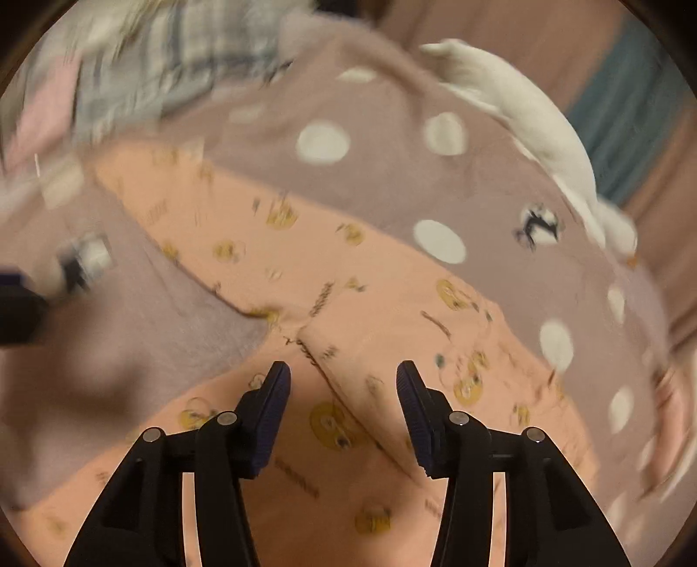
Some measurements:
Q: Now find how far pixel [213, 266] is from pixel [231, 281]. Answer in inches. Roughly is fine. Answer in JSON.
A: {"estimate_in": 1}
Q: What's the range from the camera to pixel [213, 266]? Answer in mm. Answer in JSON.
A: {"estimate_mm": 193}
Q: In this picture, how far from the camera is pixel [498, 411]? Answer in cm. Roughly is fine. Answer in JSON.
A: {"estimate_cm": 19}
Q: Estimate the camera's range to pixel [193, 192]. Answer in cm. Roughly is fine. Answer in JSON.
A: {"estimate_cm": 23}
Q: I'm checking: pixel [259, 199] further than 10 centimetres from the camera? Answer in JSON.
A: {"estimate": true}
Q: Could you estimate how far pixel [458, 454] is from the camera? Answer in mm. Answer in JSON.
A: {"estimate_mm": 63}
